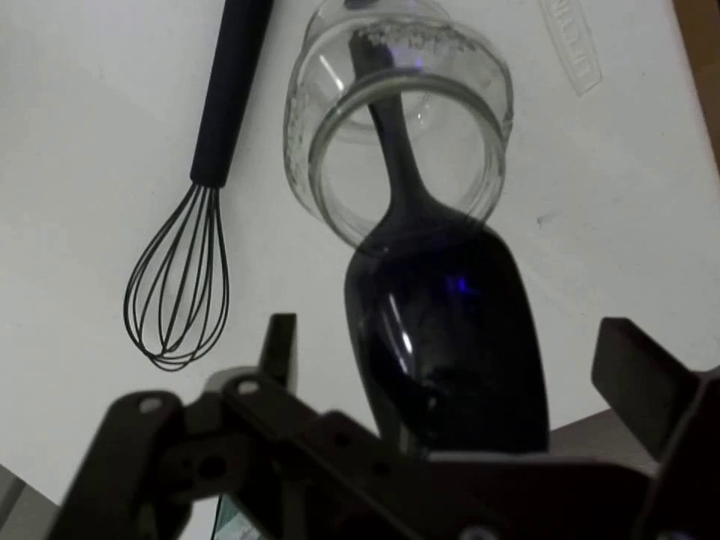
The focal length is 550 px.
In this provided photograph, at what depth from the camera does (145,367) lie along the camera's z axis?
438mm

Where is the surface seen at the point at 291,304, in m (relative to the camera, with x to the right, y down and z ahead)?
(-0.051, 0.025, 0.407)

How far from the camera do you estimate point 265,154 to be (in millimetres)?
347

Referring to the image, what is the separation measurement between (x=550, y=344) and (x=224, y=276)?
9.86 inches

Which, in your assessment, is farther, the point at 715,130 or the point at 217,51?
the point at 715,130

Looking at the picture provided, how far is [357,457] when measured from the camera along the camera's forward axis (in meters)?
0.087

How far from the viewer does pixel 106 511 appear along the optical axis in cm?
8.0

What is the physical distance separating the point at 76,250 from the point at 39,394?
0.152 meters

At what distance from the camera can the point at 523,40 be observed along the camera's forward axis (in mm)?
313

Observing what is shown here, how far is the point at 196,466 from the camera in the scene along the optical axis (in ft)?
0.365

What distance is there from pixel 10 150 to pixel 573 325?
0.404 meters

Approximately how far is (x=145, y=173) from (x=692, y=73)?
1.108 feet

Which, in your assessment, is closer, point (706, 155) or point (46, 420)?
point (706, 155)

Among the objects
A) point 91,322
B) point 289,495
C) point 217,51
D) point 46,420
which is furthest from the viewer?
point 46,420

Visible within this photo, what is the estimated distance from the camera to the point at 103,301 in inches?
15.92

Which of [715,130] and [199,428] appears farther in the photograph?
[715,130]

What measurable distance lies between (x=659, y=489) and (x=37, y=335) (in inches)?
17.69

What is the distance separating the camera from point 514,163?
0.351m

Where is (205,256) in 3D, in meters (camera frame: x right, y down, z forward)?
(-0.109, -0.010, 0.383)

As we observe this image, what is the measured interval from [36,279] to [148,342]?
0.091 m

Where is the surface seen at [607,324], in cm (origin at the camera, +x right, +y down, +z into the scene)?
(6.9, 1.5, 15.7)

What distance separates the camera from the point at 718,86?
36.0 centimetres

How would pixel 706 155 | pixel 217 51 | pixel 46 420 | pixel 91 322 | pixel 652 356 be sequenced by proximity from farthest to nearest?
pixel 46 420
pixel 91 322
pixel 706 155
pixel 217 51
pixel 652 356
